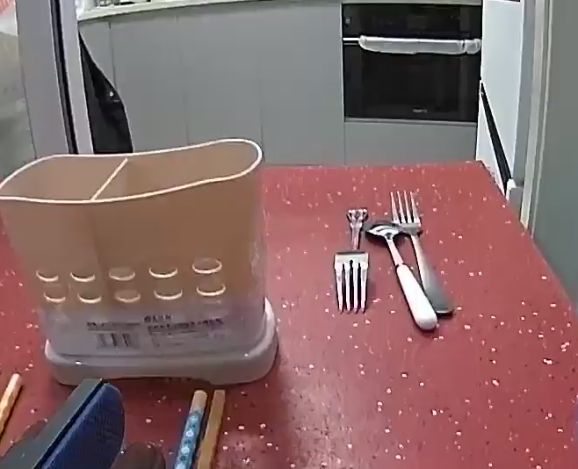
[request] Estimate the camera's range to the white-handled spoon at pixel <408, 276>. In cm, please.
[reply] 40.2
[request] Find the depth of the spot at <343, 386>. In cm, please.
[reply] 31.4
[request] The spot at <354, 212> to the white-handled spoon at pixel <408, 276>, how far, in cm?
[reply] 14.5
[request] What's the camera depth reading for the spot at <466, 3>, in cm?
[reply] 173.6
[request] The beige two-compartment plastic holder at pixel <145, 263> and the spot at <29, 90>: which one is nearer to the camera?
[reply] beige two-compartment plastic holder at pixel <145, 263>
